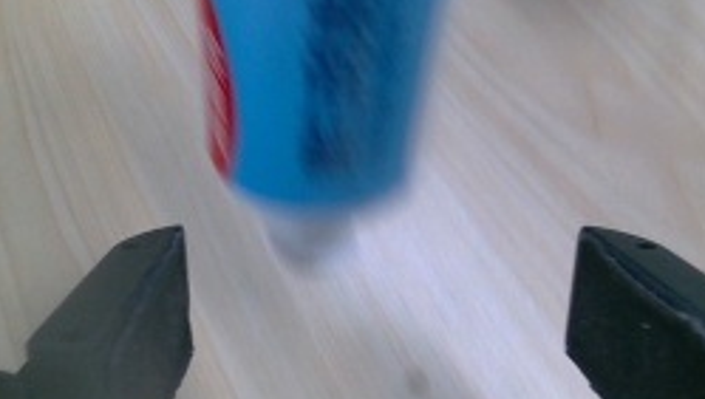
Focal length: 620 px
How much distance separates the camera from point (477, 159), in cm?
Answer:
19.0 cm.
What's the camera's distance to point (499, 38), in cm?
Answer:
21.2 cm.
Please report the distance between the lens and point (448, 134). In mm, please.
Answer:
196 mm.
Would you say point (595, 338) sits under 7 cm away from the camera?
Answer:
No.
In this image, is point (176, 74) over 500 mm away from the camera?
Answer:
No.
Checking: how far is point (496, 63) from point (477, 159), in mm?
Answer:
38 mm.
